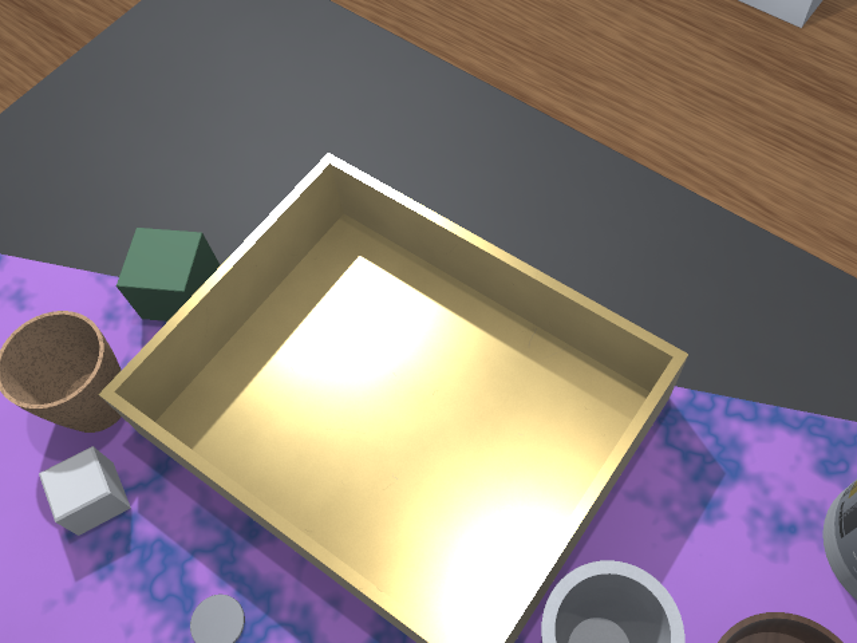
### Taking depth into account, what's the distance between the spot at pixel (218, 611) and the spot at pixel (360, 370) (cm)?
12 cm

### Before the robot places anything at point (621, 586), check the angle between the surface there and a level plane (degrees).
84 deg

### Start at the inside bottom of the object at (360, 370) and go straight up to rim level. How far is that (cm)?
4 cm

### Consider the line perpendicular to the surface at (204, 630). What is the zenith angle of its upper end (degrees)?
0 deg

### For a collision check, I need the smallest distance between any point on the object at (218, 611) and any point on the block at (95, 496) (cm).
6 cm

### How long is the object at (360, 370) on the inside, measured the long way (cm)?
19 cm

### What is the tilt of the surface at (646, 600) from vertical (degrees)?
5 deg

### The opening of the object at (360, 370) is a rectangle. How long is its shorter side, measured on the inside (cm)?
15 cm

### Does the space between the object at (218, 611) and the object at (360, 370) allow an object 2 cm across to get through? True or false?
true

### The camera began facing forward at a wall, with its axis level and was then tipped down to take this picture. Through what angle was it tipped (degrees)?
62 deg

